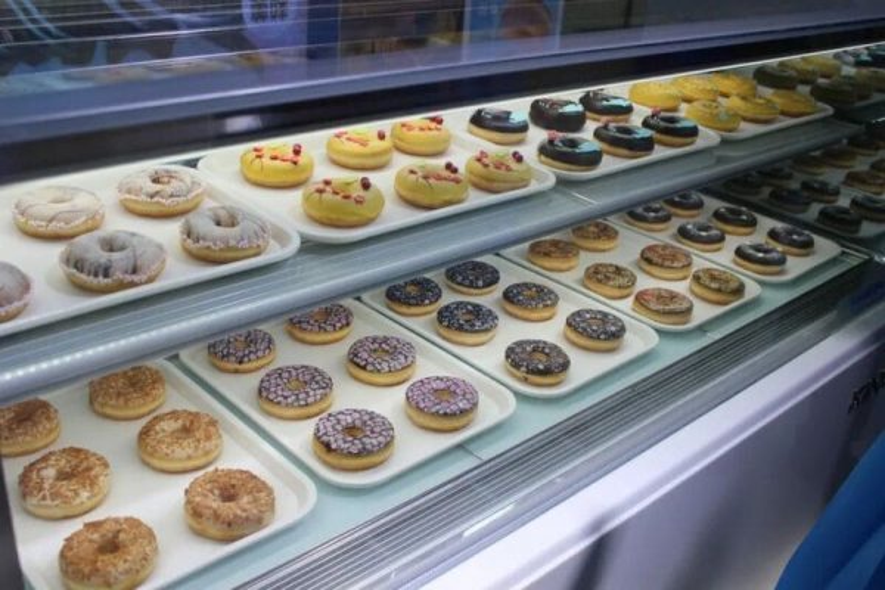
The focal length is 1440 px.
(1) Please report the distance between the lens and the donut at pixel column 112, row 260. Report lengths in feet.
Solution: 4 feet
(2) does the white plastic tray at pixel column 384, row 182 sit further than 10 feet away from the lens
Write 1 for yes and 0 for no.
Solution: 0
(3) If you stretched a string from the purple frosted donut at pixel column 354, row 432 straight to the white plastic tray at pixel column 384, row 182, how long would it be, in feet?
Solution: 1 foot
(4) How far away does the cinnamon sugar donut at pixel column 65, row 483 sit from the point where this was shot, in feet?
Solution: 5 feet
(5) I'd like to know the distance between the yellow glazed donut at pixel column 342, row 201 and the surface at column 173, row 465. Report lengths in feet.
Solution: 1 foot
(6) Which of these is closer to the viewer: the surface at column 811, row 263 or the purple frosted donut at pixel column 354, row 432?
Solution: the purple frosted donut at pixel column 354, row 432
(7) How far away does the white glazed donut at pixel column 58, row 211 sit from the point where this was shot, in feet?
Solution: 4 feet
